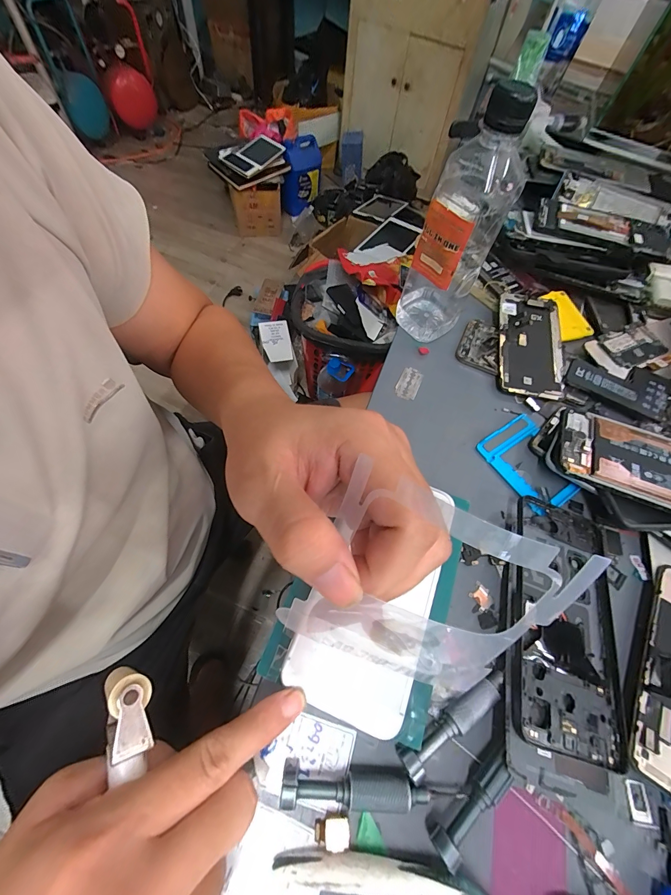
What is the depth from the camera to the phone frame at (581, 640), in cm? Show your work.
Edges: (566, 509), (566, 756)
Real size parallel to the image plane ≈ 17.9 cm
Size in the image = 756 − 509 = 247 px
Focal length ≈ 340 px
Depth = focal length × real size / size in the image = 340 × 17.9 / 247 = 24.6 cm
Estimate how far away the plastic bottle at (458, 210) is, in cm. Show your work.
Edges: (530, 84), (405, 333)
Real size parallel to the image plane ≈ 25.1 cm
Size in the image = √((530 − 405)² + (333 − 84)²) = 279 px
Depth = focal length × real size / size in the image = 340 × 25.1 / 279 = 30.6 cm
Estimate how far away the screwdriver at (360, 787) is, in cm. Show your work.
Edges: (281, 786), (466, 792)
Real size parallel to the image plane ≈ 10.5 cm
Size in the image = √((466 − 281)² + (792 − 786)²) = 185 px
Depth = focal length × real size / size in the image = 340 × 10.5 / 185 = 19.3 cm
